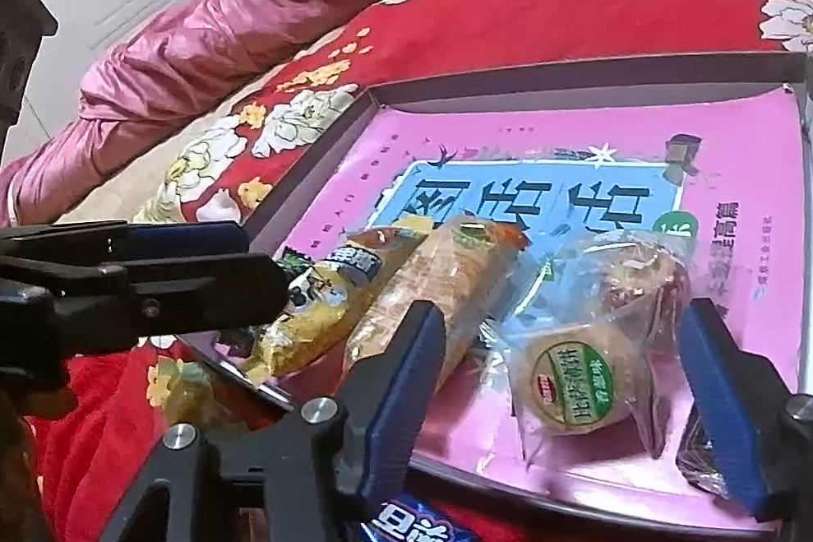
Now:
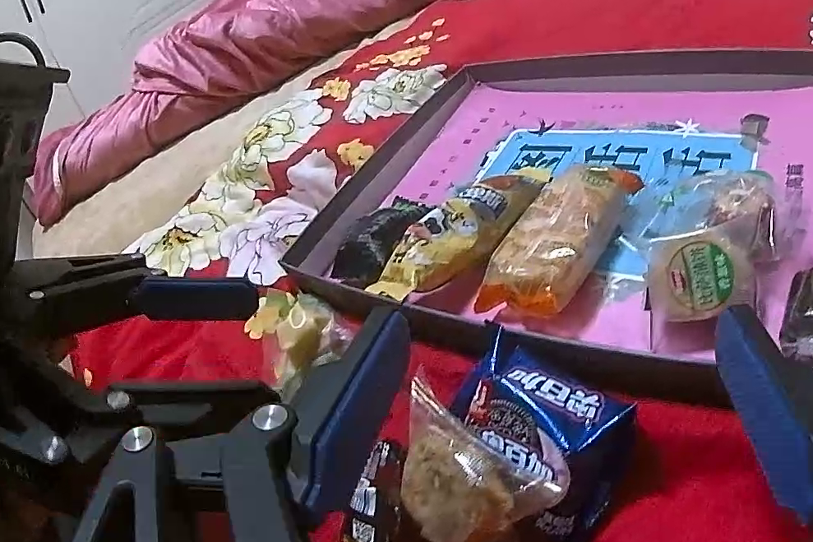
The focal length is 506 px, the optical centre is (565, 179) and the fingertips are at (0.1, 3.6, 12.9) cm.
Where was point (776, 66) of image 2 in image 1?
[715, 72]
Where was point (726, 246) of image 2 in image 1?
[606, 347]
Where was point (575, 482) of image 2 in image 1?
out of view
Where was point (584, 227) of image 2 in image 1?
[449, 304]
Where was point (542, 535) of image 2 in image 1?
out of view
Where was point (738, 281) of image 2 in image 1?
[621, 394]
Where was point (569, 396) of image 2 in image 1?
[412, 525]
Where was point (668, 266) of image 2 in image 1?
[533, 369]
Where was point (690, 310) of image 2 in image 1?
[563, 424]
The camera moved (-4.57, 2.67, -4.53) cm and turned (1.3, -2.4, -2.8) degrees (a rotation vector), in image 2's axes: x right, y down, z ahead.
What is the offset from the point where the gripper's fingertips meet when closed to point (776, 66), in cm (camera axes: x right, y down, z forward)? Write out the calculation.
In image 1: (715, 72)
Lens distortion: too large to triangulate
Depth: about 30.9 cm
Right of the camera: about 14.0 cm
Down from the camera: about -7.5 cm
Offset = (right, down, depth) - fingertips = (14.0, -7.5, 30.9) - (0.1, 3.6, 12.9) = (13.9, -11.1, 18.0) cm
Is that point where the fingertips would close? no
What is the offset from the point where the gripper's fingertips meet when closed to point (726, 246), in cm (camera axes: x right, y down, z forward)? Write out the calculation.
In image 1: (606, 347)
Lens distortion: small
With the camera's turn undone = (606, 347) rotated by (-1.3, 2.4, 2.8) degrees = (619, 363)
Shift in y = 363 - 246 = 117 px
Pixels from centre = 363 - 179 = 184 px
Depth = (focal length * move down - pixels from centre * move ahead) / shift = (506 * 2.67 - 184 * (-4.53)) / 117 = (1351.02 - (-833.52)) / 117 = 2184.54 / 117 = 18.7 cm
Right of the camera: about 6.1 cm
Down from the camera: about 2.6 cm
Offset = (right, down, depth) - fingertips = (6.1, 2.6, 18.7) - (0.1, 3.6, 12.9) = (6.0, -1.0, 5.8) cm
Is that point where the fingertips would close? no
